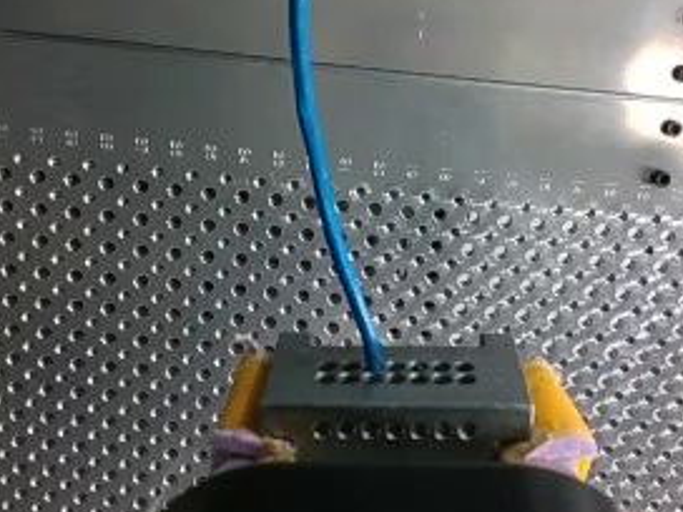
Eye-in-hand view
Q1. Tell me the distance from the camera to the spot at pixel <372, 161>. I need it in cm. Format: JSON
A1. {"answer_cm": 44.8}

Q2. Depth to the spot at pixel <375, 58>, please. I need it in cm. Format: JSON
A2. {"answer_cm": 43.1}

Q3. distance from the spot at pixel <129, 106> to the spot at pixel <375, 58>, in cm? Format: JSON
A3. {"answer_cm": 14.4}

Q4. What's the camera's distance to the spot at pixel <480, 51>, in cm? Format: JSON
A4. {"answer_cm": 42.6}

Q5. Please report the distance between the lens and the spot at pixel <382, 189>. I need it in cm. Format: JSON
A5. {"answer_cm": 45.2}

